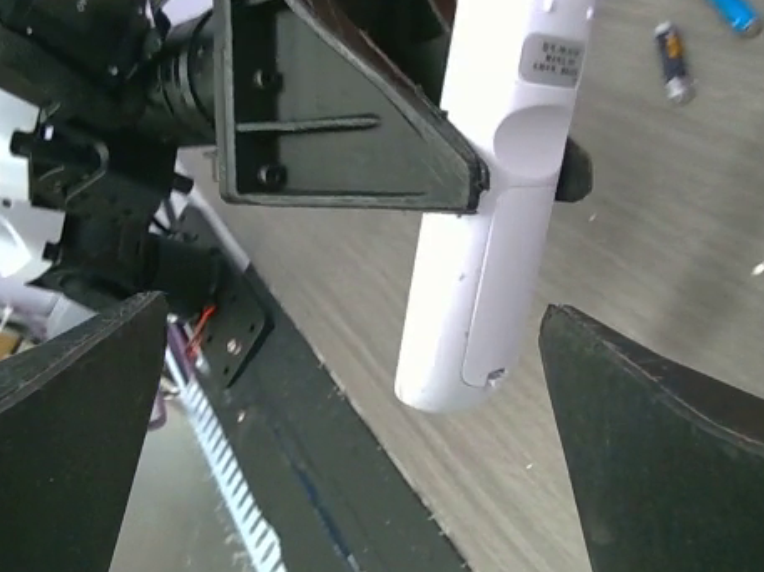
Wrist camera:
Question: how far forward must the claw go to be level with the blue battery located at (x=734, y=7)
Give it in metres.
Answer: The remaining forward travel before the fingers are even with the blue battery located at (x=734, y=7) is 0.182m.

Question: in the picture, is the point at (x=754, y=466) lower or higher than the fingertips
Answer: In the picture, the point at (x=754, y=466) appears lower than the fingertips.

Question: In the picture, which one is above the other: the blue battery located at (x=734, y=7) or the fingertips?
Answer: In the picture, the blue battery located at (x=734, y=7) is above the fingertips.

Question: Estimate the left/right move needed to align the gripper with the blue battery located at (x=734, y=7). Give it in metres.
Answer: Seen from the wrist camera, the blue battery located at (x=734, y=7) is offset from the fingertips by 0.168m to the right.

